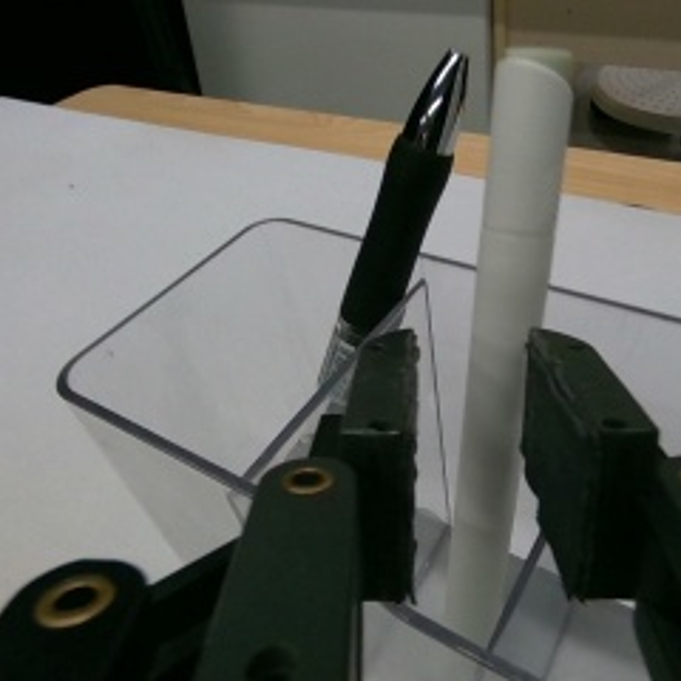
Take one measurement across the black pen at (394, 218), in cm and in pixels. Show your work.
Physical size ~ 1.1 cm
Edge pixels: (373, 211), (427, 229)
Size in the image = sqrt((427 - 373)**2 + (229 - 211)**2) = 57 px
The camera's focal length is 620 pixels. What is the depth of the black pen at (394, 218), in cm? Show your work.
Distance = focal length * physical size / size in the image = 620 * 1.1 / 57 = 12.0 cm
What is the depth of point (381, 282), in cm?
12.0
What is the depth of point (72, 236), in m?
0.352
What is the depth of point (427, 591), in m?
0.177
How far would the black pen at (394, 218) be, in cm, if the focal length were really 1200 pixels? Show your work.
Distance = focal length * physical size / size in the image = 1200 * 1.1 / 57 = 23.2 cm
